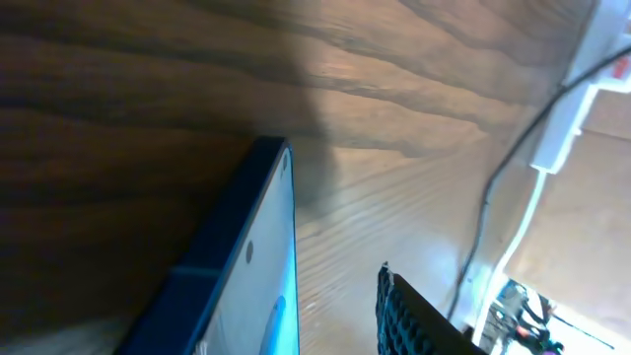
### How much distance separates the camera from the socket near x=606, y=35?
approx. 30.1 cm

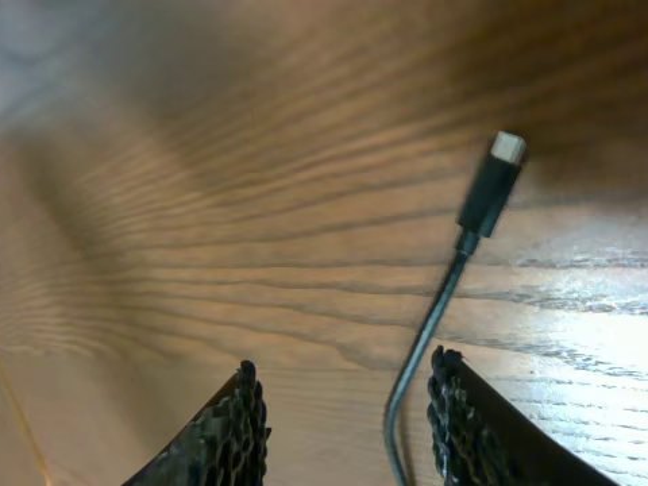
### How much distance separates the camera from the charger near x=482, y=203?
approx. 12.6 cm

